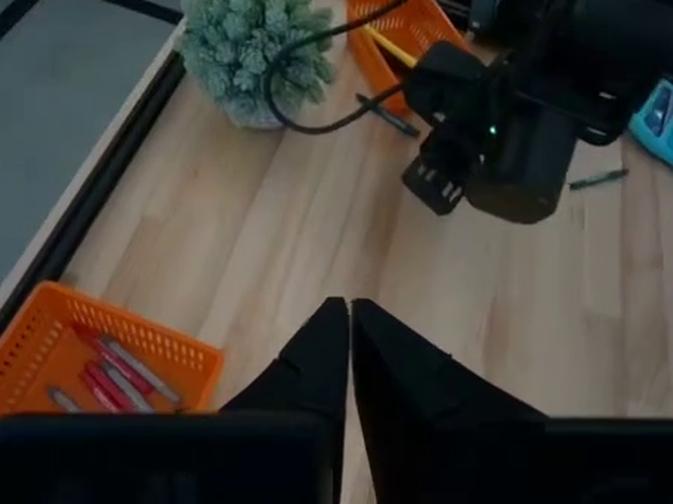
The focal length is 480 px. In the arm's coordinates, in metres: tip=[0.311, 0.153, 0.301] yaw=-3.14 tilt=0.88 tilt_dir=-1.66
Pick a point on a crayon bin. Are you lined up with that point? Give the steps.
Crayon bin: pixel (12, 379)
Spot straight below the gripper: (285, 465)
Gap right in the image ≈ -0.209 m
Gap up in the image ≈ 0.053 m
Image right, in the arm's axes = (cos(yaw), sin(yaw)) = (cos(-3.14), sin(-3.14)) = (-1.000, -0.002)
Image up, in the arm's axes = (-sin(yaw), cos(yaw)) = (0.002, -1.000)
Move = gap right × image right + gap up × image up = -0.209 × (-1.000, -0.002) + 0.053 × (0.002, -1.000) = (0.209, -0.053) m
New position = tip + move = (0.311, 0.153) + (0.209, -0.053) = (0.520, 0.100) m
Distance to move = √(0.209² + (-0.053)²) = 0.216 m
Lined up (within 0.02 m)? 0.216 ≥ 0.02, so no
